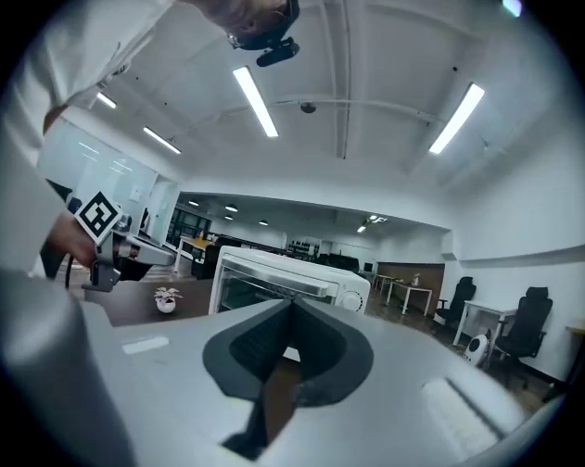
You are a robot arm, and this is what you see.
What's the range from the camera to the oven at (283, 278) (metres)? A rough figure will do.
Around 0.3 m.

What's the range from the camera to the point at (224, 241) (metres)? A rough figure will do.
Around 1.6 m.

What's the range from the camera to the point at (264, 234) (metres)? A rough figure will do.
Around 4.7 m.

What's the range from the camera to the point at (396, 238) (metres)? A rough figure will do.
Around 4.1 m.

